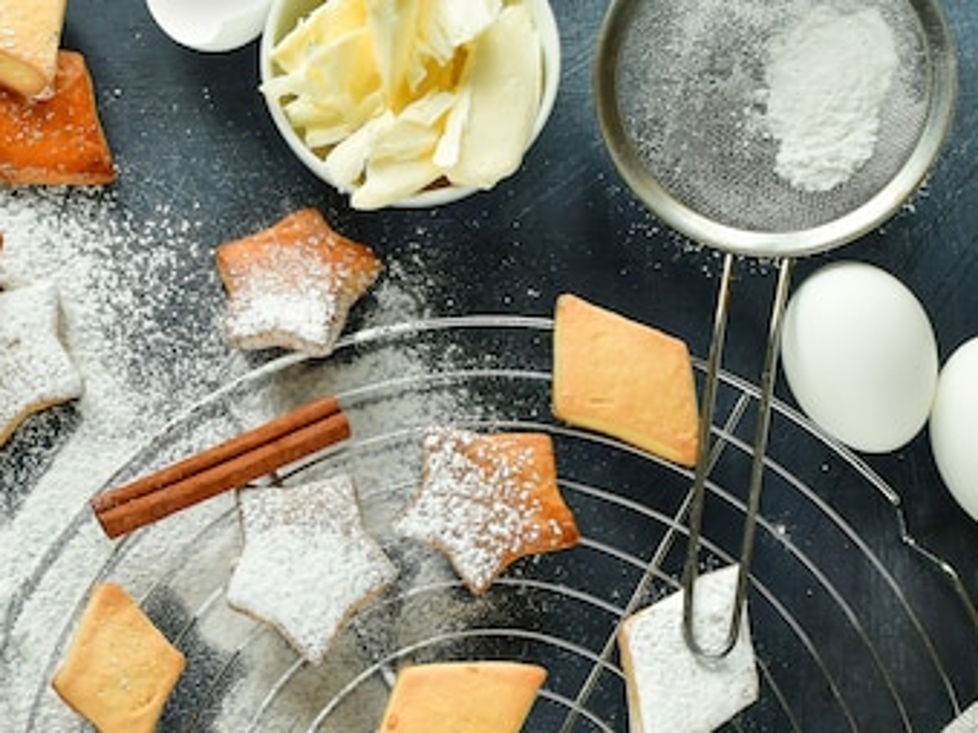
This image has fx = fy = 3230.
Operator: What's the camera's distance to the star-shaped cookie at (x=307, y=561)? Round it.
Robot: 37 inches.
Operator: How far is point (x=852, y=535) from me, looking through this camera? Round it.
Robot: 38 inches.
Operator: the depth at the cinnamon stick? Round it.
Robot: 38 inches.
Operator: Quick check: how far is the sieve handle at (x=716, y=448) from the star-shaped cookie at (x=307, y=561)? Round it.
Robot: 5 inches.
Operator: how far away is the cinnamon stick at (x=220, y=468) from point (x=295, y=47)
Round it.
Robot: 5 inches.
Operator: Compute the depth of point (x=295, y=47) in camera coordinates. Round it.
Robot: 37 inches.
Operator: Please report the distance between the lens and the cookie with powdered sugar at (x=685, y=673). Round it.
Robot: 37 inches.
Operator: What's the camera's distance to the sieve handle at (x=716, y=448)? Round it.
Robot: 38 inches.
